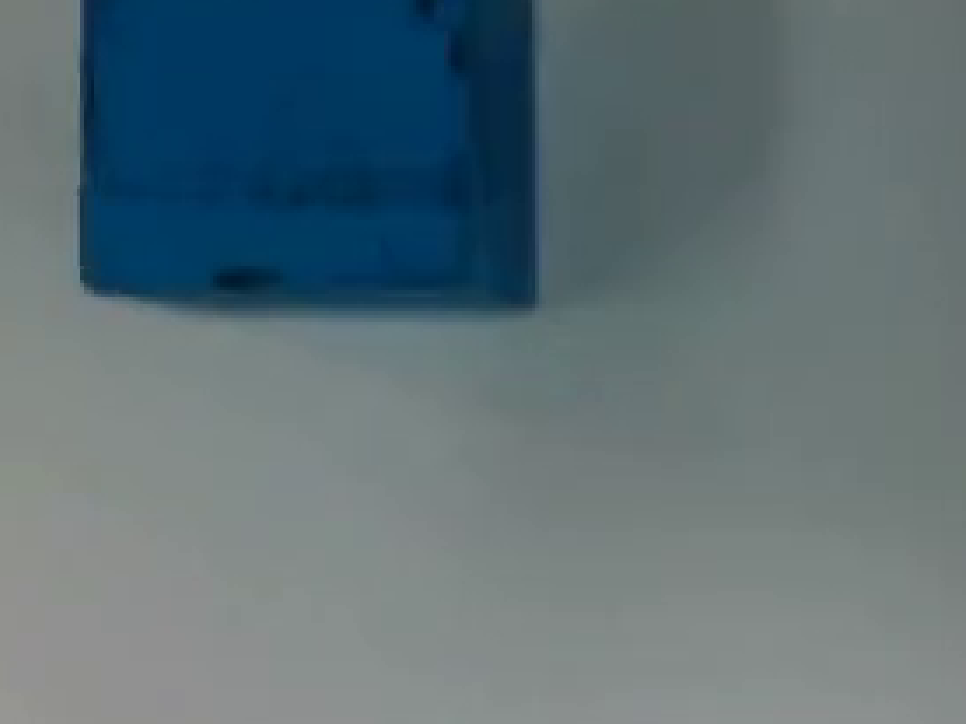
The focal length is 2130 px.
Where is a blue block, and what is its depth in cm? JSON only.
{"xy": [302, 71], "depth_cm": 26.1}
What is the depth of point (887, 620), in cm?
29.3
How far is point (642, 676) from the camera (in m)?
0.30
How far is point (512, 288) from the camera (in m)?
0.28
